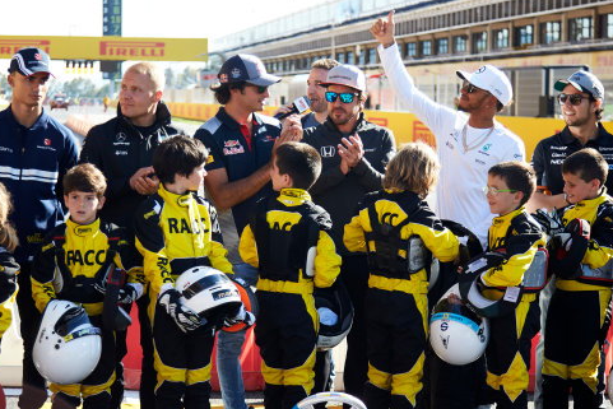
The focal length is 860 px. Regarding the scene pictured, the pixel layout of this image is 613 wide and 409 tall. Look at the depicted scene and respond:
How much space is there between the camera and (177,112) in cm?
6587

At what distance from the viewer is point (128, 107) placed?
4.75 meters

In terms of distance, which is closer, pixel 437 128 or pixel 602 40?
pixel 437 128

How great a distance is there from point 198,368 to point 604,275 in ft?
7.57

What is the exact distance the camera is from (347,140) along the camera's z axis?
15.7 feet

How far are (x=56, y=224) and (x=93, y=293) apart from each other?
0.64 metres

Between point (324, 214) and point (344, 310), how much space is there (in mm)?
542

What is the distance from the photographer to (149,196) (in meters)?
4.39

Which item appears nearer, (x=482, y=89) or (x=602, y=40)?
(x=482, y=89)

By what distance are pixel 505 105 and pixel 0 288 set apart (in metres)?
3.03

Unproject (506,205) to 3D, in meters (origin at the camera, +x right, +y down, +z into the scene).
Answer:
(1.06, 0.01, 4.56)

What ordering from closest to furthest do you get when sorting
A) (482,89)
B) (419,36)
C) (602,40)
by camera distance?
(482,89) < (602,40) < (419,36)

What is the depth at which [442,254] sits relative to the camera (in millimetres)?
4504

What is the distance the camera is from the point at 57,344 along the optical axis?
415 centimetres

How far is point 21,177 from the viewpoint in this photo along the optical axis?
15.5 ft

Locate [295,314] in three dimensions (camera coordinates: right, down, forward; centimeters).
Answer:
(-6, 57, 447)

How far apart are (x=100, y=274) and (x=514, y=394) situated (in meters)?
2.26

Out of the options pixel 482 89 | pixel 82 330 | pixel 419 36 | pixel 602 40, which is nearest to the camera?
pixel 82 330

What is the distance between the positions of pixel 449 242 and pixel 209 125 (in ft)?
5.02

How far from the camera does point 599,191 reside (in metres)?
4.86

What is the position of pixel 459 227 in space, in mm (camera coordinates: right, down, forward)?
(840, 126, 4722)

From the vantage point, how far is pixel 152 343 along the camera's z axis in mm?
4560

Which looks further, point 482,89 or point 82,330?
point 482,89
